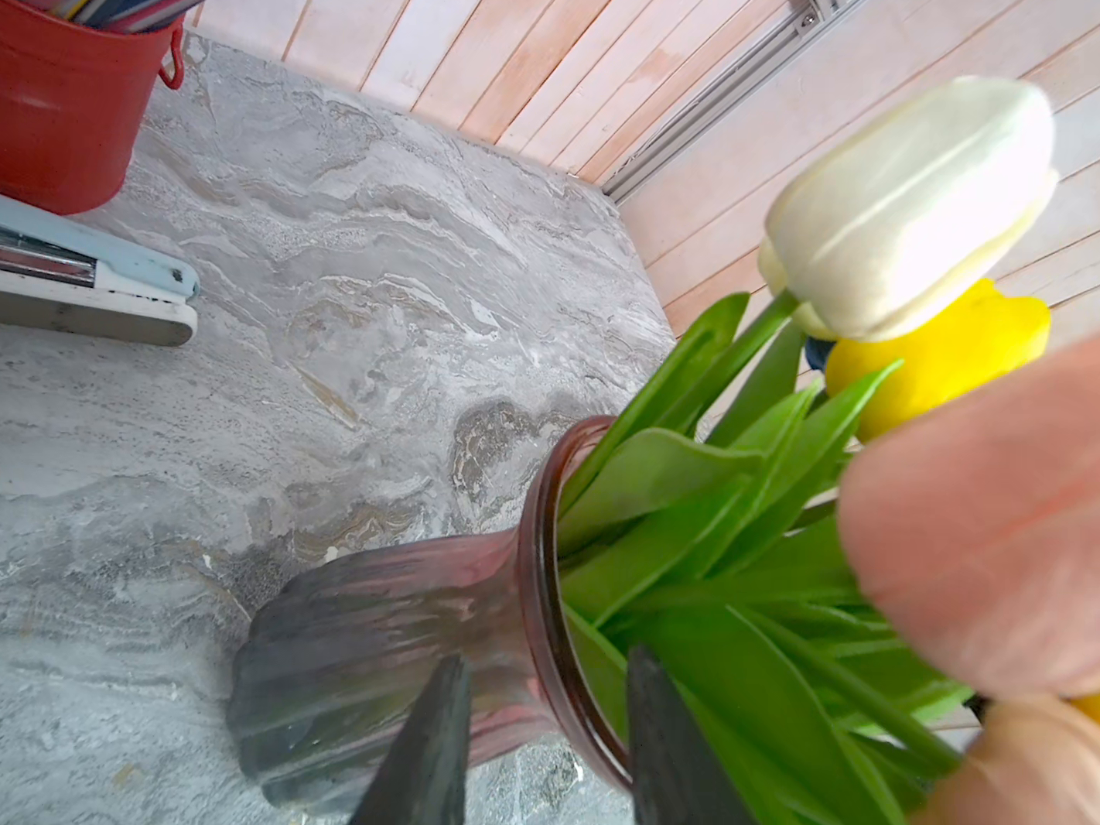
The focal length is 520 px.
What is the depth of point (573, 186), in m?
0.745
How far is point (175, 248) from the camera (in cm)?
30.5
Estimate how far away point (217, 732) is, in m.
0.231
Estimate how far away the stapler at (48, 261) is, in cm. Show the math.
Physical span: about 4.9 cm
Opposite edges: (32, 327), (59, 216)
Span in the image = sqrt((59 - 32)^2 + (327 - 216)^2) = 114 px
Depth = focal length * physical span / span in the image = 520 * 4.9 / 114 = 22.4 cm
